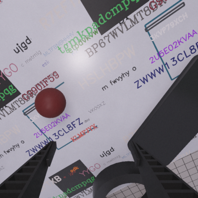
### Please report the distance between the lens and the surface at <129, 85>. Answer in mm.
188mm

### Could you work out the distance between the surface at <45, 44> and the phone seen at <182, 109>? Answer in mm.
190mm

### What is the distance between the camera and the ball seen at <50, 102>? Answer in mm.
151mm

### What is the distance between the surface at <2, 67> and the ball seen at <50, 102>, measured point to point? Answer in mm.
77mm

